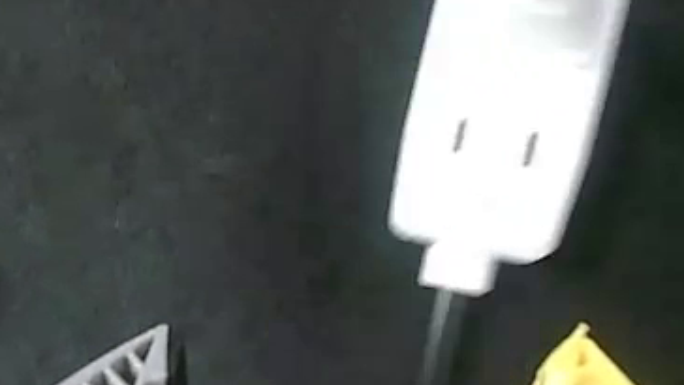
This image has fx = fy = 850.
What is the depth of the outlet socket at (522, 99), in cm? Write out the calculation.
Physical size ≈ 3.1 cm
Endpoints: (418, 74), (600, 118)
Size in pixels = sqrt((600 - 418)^2 + (118 - 74)^2) = 187 px
Depth = focal length * physical size / size in pixels = 850 * 3.1 / 187 = 14.1 cm
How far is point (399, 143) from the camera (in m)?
0.16
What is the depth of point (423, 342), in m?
0.16
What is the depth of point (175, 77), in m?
0.17
